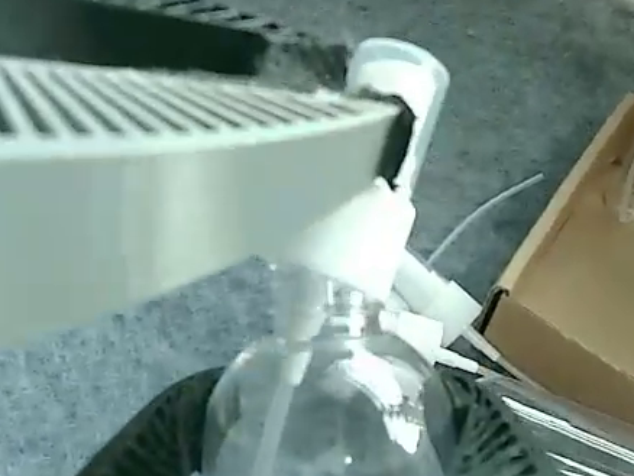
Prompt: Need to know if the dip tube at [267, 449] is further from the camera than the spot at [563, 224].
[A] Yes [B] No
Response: B

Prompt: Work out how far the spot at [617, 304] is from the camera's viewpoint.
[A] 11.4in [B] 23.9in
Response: A

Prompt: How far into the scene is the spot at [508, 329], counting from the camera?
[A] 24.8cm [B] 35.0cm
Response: A

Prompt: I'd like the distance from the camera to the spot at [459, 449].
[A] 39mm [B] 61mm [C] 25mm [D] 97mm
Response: D

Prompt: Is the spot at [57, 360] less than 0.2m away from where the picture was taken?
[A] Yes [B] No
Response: B

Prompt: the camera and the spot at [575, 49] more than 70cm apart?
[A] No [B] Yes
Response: A

